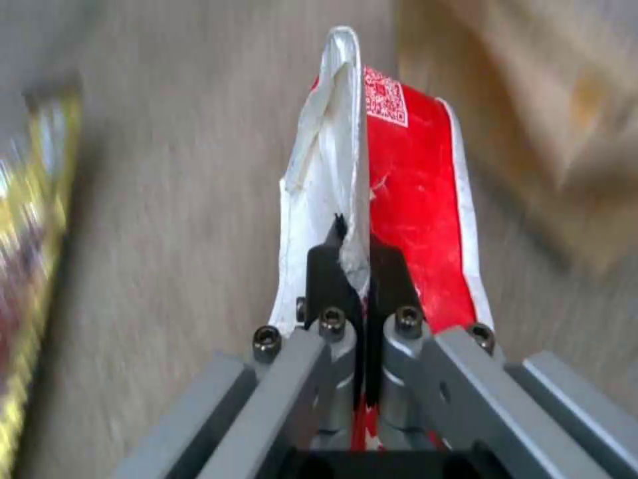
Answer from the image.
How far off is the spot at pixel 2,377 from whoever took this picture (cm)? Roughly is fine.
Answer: Roughly 19 centimetres.
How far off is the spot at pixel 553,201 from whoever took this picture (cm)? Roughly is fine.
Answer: Roughly 16 centimetres.
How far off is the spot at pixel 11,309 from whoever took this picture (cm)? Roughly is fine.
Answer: Roughly 20 centimetres.
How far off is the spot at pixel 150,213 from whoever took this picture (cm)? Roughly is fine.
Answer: Roughly 23 centimetres.
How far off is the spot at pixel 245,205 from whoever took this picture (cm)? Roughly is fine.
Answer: Roughly 22 centimetres.
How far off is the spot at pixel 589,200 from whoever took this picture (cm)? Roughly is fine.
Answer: Roughly 15 centimetres.
